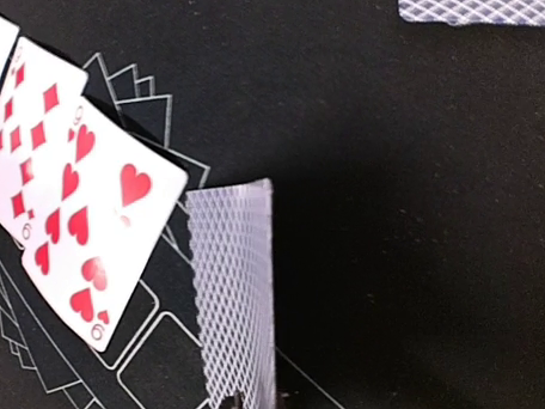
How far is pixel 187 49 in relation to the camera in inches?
4.92

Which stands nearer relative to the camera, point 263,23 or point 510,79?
point 510,79

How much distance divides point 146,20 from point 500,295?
0.470ft

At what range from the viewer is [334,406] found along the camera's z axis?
0.113m

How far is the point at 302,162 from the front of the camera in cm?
11.3

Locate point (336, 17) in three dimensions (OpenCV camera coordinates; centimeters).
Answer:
(1.9, -5.3, 10.7)

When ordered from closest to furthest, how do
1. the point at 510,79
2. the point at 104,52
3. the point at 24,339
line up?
the point at 510,79, the point at 104,52, the point at 24,339

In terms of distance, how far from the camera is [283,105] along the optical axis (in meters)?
0.114

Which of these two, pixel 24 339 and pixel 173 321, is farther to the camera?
pixel 24 339

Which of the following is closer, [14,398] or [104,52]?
[104,52]

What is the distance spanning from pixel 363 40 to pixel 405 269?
64 mm

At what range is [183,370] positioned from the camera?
5.23 inches

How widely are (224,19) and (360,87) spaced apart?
49 millimetres

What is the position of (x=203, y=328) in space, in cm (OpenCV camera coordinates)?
(-2.2, 4.1, 12.8)

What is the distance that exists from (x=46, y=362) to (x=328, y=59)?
180mm

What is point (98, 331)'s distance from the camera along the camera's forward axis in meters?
0.146

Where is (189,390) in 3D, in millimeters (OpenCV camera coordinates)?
(-29, 67, 133)

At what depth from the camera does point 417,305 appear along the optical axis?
104 millimetres

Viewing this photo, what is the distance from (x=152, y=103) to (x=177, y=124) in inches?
0.53

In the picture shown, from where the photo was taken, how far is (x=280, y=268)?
0.117m

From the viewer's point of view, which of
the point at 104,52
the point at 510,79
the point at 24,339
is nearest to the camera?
the point at 510,79

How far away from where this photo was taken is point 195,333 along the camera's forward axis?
0.130 m

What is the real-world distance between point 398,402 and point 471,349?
26 mm
